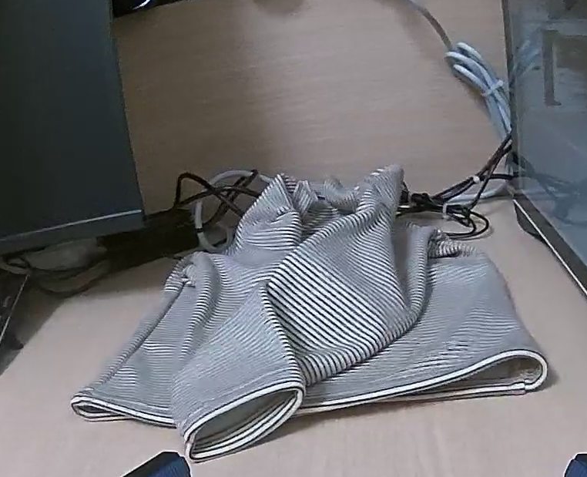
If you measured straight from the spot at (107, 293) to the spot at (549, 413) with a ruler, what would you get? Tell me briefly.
Close to 47.6 cm.
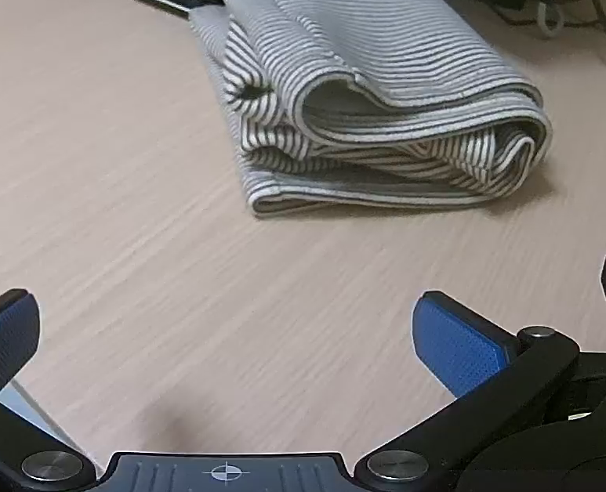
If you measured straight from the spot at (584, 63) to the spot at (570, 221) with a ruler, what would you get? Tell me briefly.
Close to 21.7 cm.
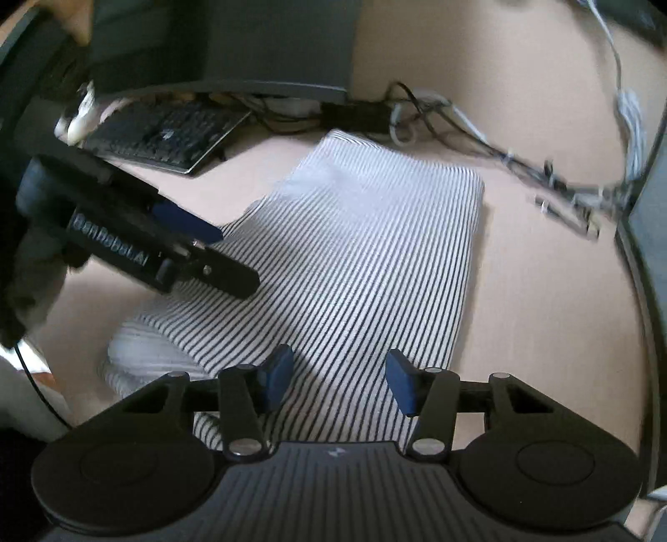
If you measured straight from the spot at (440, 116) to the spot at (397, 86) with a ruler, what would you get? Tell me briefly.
Close to 8.4 cm.
